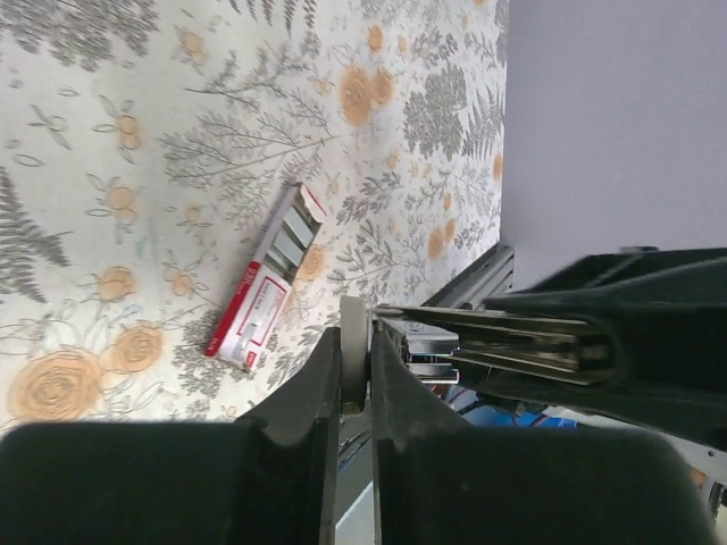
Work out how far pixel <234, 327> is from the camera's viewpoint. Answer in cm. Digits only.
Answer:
28.0
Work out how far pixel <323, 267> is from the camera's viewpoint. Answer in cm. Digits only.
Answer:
36.5
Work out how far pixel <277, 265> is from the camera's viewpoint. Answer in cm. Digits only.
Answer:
30.4
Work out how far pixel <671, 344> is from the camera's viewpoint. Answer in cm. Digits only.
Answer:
15.4
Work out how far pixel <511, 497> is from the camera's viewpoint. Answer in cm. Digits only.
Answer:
3.1
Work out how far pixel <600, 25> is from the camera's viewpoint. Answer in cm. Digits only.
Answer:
59.9
